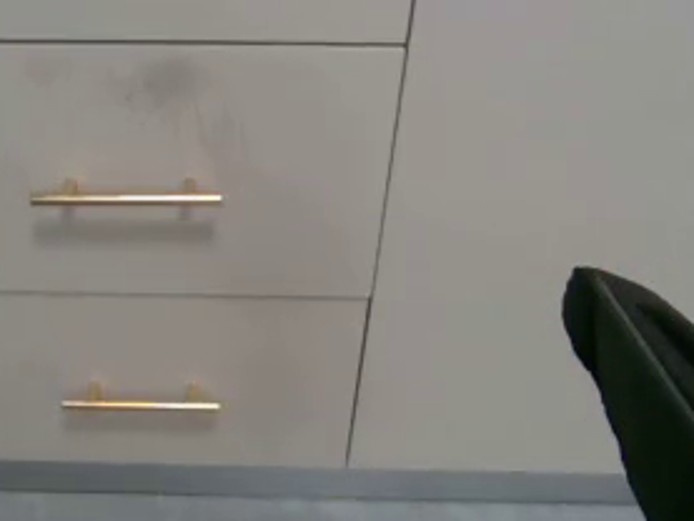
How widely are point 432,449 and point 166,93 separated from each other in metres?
0.501

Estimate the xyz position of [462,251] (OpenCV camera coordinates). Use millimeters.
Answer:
(98, -7, 756)

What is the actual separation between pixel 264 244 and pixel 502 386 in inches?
12.09

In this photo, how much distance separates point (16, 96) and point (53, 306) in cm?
21.1

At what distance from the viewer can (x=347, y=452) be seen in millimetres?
898

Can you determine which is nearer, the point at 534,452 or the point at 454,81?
the point at 454,81

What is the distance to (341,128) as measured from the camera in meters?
0.668

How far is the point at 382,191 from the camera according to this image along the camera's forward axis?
27.83 inches

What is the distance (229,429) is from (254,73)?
0.396 m

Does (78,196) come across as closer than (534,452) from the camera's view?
Yes

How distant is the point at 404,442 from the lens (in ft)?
2.961

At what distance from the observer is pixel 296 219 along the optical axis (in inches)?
27.97

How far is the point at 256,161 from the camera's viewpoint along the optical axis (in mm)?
673

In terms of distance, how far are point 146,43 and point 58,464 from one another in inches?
20.64

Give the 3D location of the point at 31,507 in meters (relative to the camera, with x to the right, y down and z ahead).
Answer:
(-0.358, 0.281, 0.876)

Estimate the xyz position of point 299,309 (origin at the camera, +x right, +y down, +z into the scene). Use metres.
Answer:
(-0.046, 0.046, 0.768)

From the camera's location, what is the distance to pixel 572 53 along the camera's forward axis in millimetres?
662

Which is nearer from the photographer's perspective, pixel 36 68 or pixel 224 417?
pixel 36 68

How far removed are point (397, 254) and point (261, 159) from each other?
15.6cm

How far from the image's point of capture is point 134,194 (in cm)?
67.3

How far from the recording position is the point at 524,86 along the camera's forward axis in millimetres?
673
